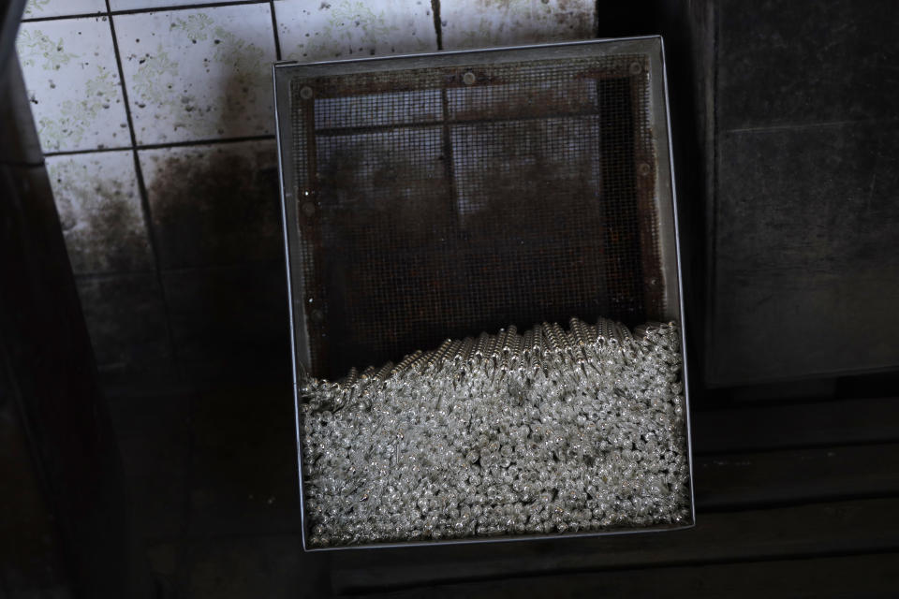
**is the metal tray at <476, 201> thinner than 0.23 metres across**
nope

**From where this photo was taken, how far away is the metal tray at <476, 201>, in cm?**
103.4 centimetres

